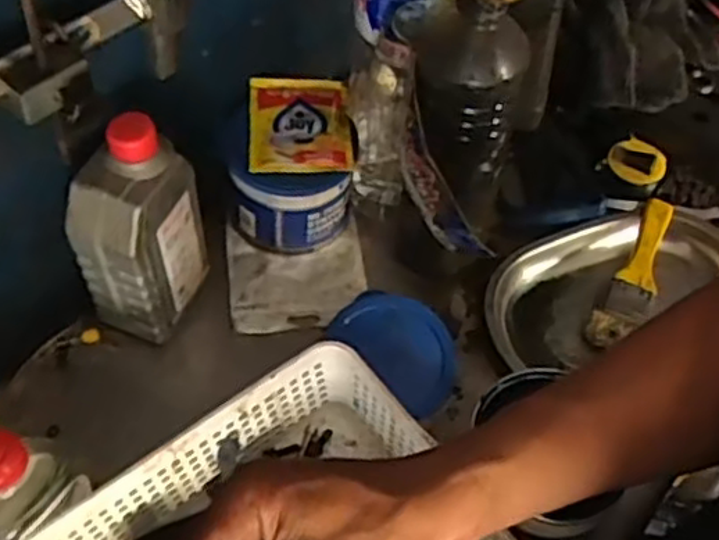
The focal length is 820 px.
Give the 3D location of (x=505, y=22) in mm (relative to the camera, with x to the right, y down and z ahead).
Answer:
(94, -158, 513)

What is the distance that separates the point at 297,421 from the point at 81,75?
27.8 cm

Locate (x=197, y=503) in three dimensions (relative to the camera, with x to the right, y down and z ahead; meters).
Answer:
(-0.107, 0.155, 0.564)

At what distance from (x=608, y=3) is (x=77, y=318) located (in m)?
0.523

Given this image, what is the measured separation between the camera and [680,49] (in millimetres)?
725

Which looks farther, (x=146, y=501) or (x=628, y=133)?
(x=628, y=133)

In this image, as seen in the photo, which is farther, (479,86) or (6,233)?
(6,233)

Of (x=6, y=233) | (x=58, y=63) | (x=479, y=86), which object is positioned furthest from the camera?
(x=6, y=233)

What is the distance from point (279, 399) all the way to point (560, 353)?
0.231 m

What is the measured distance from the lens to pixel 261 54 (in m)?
0.655

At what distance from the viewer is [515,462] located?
364 millimetres

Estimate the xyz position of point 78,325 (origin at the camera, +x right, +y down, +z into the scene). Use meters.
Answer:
(-0.212, 0.041, 0.641)

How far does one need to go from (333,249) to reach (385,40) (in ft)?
0.673

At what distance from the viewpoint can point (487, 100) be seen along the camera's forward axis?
0.517 m

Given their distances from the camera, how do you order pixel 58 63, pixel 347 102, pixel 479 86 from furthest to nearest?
pixel 347 102 > pixel 479 86 > pixel 58 63

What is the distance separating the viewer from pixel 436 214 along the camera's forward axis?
58.0cm

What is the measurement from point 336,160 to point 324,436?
20.6cm

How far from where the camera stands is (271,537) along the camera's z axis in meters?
0.342

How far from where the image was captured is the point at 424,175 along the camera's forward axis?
56.2cm

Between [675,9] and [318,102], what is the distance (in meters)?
0.361

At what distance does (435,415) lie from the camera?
620 mm

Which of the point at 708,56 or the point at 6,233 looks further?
the point at 708,56

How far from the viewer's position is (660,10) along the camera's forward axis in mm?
750
